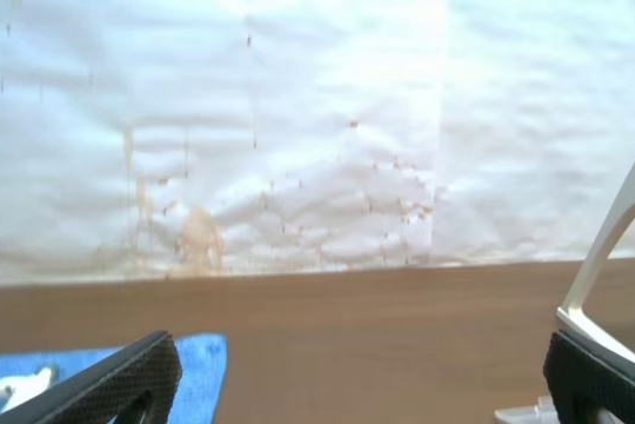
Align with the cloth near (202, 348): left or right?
left
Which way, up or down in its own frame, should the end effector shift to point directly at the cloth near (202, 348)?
down
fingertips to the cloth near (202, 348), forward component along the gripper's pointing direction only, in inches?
~9.7 in
